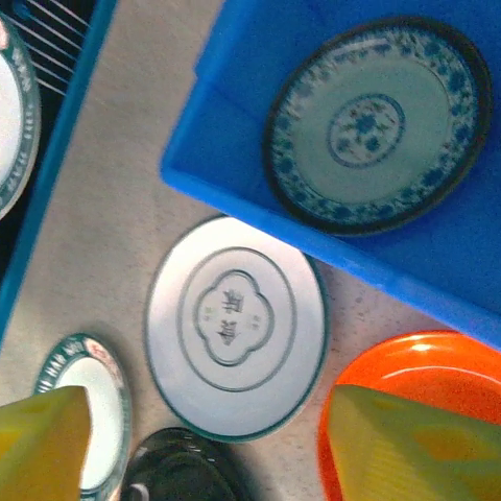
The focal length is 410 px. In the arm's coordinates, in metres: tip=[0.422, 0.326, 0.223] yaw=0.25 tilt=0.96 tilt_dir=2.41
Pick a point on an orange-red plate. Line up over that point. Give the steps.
Orange-red plate: at (442, 370)
Spot straight below the gripper: (418, 387)
Gap right in the image ≈ 0.015 m
Gap up in the image ≈ 0.010 m
Image right, in the arm's axes = (cos(yaw), sin(yaw)) = (cos(0.25), sin(0.25)) = (0.969, 0.247)
Image up, in the arm's axes = (-sin(yaw), cos(yaw)) = (-0.247, 0.969)
Move = gap right × image right + gap up × image up = 0.015 × (0.969, 0.247) + 0.010 × (-0.247, 0.969) = (0.012, 0.013) m
New position = tip + move = (0.422, 0.326) + (0.012, 0.013) = (0.434, 0.339) m
Length of the move = √(0.012² + 0.013²) = 0.018 m
Lined up already (within 0.02 m)? 0.018 < 0.02, so yes
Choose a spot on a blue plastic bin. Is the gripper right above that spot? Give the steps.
Blue plastic bin: at (457, 263)
Spot straight below the gripper: (418, 387)
Gap right in the image ≈ 0.033 m
Gap up in the image ≈ 0.071 m
Image right, in the arm's axes = (cos(yaw), sin(yaw)) = (cos(0.25), sin(0.25)) = (0.969, 0.247)
Image up, in the arm's axes = (-sin(yaw), cos(yaw)) = (-0.247, 0.969)
Move = gap right × image right + gap up × image up = 0.033 × (0.969, 0.247) + 0.071 × (-0.247, 0.969) = (0.014, 0.077) m
New position = tip + move = (0.422, 0.326) + (0.014, 0.077) = (0.436, 0.403) m
Length of the move = √(0.014² + 0.077²) = 0.078 m
Lined up (within 0.02 m)? 0.078 ≥ 0.02, so no
